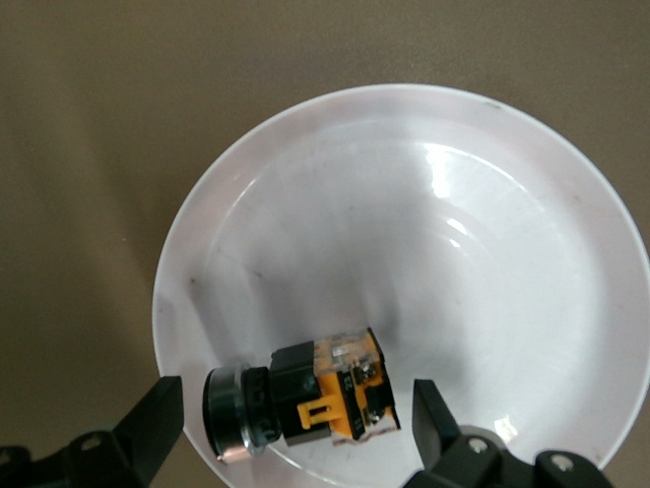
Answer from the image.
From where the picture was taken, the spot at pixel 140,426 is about 11.7 centimetres away.
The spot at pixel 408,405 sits 16.8 centimetres from the camera.
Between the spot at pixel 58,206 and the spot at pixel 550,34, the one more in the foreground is the spot at pixel 550,34.
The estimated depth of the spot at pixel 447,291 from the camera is 15.8 centimetres.
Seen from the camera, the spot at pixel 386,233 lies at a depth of 15.6 centimetres.
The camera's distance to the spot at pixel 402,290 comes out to 16.0 centimetres.
